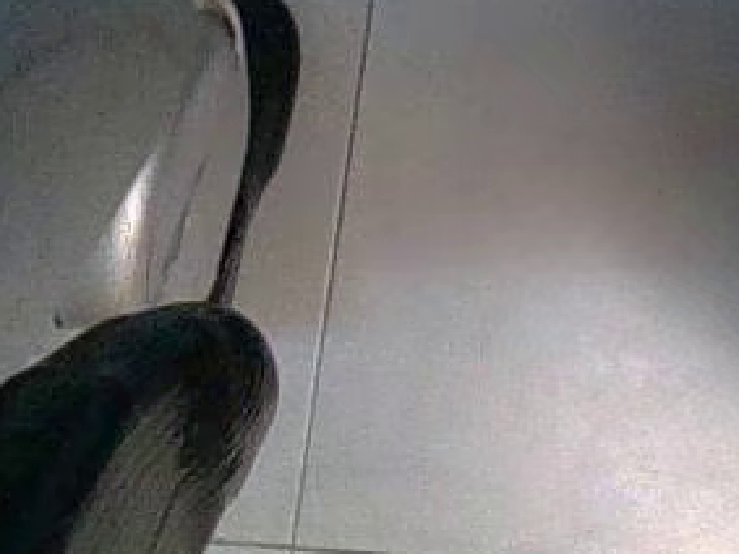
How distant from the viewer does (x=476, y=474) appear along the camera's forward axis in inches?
25.66

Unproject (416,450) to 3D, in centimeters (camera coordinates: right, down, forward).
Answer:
(3.0, 10.5, 64.7)

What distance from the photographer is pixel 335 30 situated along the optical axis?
57.7cm

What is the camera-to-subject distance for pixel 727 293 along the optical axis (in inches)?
24.40

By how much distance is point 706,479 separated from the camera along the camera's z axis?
65.6 cm

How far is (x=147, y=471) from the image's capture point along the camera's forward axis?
0.260ft

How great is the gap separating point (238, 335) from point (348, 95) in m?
0.498

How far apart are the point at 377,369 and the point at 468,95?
171mm

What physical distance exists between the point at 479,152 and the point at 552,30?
0.080 m

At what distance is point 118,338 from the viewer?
0.284 feet

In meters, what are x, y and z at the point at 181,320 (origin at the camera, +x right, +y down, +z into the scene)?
(-0.016, 0.004, 0.092)

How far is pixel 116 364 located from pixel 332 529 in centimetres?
59.7

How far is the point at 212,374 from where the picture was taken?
0.298ft

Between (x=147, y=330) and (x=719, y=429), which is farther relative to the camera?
(x=719, y=429)

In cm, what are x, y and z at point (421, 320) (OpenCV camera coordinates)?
(3.2, 2.5, 62.2)

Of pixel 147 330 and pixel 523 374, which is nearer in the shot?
pixel 147 330

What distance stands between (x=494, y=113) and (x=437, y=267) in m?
0.095

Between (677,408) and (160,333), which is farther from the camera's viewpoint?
(677,408)

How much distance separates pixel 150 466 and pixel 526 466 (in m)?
0.591

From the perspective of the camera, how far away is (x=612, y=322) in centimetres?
62.2

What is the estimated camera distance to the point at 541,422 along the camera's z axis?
641 millimetres
